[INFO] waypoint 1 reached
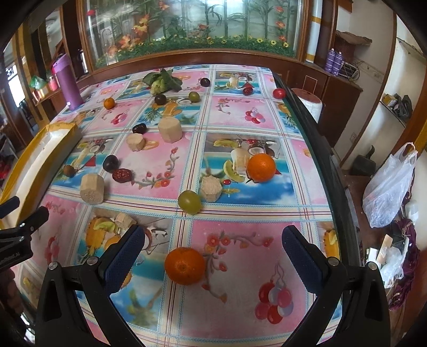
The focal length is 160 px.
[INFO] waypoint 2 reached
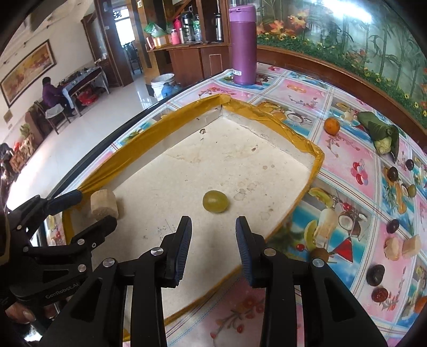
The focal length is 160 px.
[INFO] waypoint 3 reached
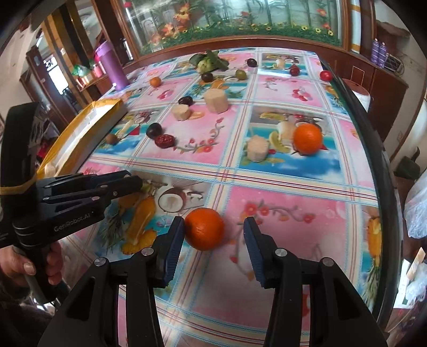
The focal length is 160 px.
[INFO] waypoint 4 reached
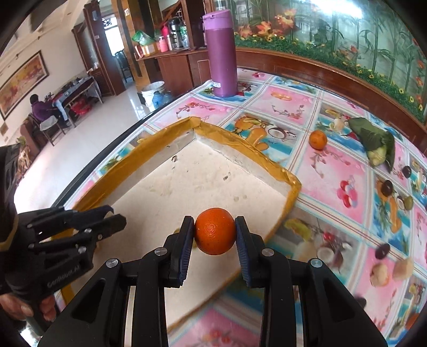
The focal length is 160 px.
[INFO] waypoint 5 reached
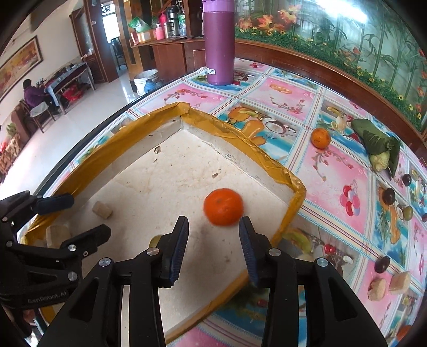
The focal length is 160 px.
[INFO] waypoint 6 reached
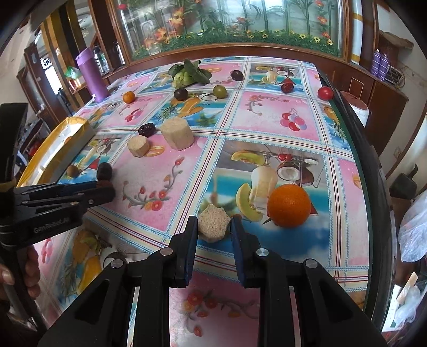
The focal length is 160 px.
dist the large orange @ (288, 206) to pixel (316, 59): 119.2 cm.
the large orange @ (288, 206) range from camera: 10.5 cm.
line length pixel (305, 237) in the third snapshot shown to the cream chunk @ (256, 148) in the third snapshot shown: 10.1 cm.
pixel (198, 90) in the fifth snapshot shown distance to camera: 30.9 cm.
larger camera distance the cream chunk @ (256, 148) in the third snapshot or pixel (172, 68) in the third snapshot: Pixel (172, 68) in the third snapshot.
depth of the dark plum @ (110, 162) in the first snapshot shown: 20.3 cm.
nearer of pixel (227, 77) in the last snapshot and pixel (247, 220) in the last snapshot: Pixel (247, 220) in the last snapshot.
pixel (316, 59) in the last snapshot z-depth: 70.3 cm.
